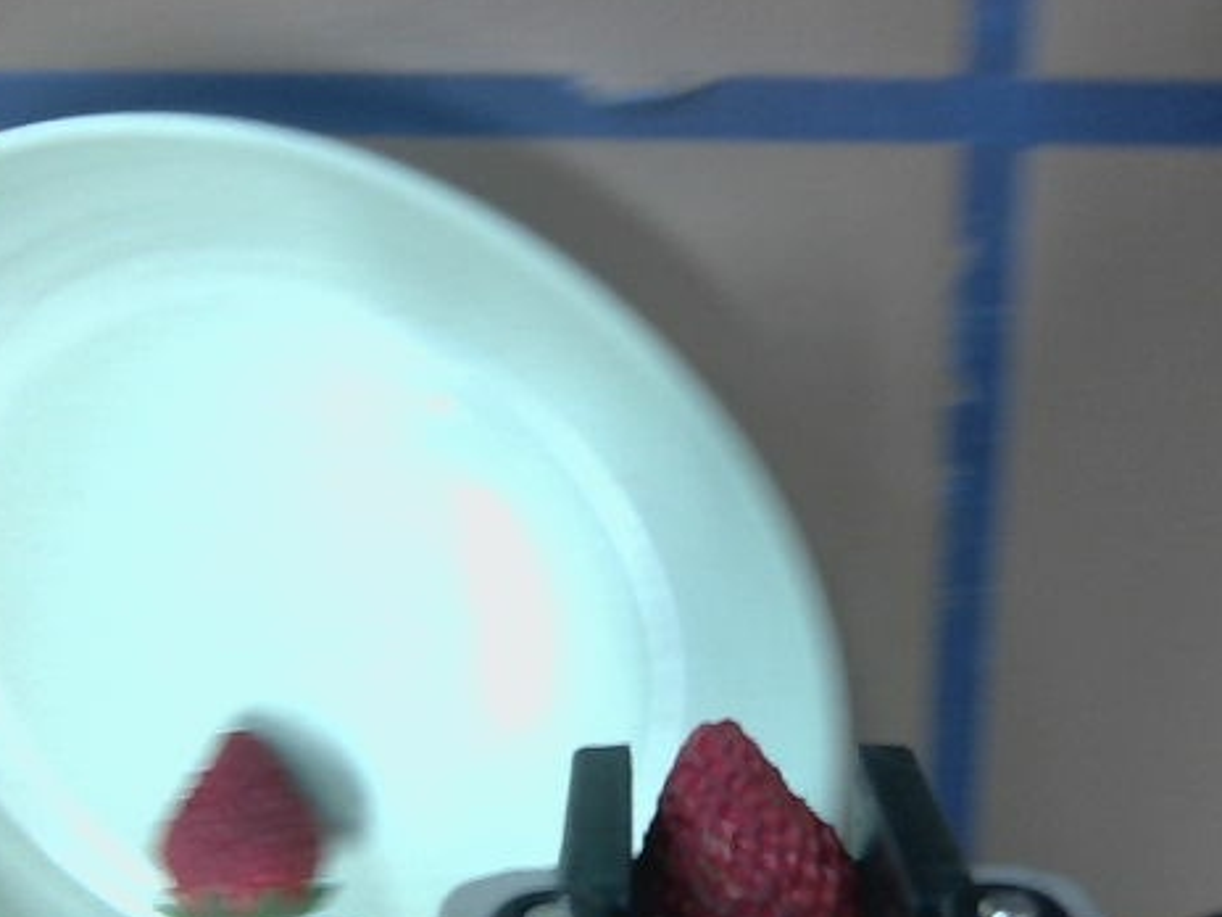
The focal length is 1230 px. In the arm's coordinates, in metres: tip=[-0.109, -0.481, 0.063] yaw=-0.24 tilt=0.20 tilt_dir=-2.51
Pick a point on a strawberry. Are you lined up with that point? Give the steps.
Strawberry: pixel (738, 886)
Going straight down, the gripper lands at: (747, 826)
Error right in the image ≈ 0.001 m
Error up in the image ≈ 0.008 m (measured parallel to the ground, though from here the point appears below the landing spot)
Image right, in the arm's axes = (cos(yaw), sin(yaw)) = (cos(-0.24), sin(-0.24)) = (0.971, -0.238)
Image up, in the arm's axes = (-sin(yaw), cos(yaw)) = (0.238, 0.971)
Move = error right · image right + error up · image up = 0.001 · (0.971, -0.238) + 0.008 · (0.238, 0.971) = (0.003, 0.008) m
Goal = tip + move = (-0.109, -0.481) + (0.003, 0.008) = (-0.106, -0.473) m
Distance to move = √(0.003² + 0.008²) = 0.009 m
Lined up (within 0.02 m)? 0.009 < 0.02, so yes
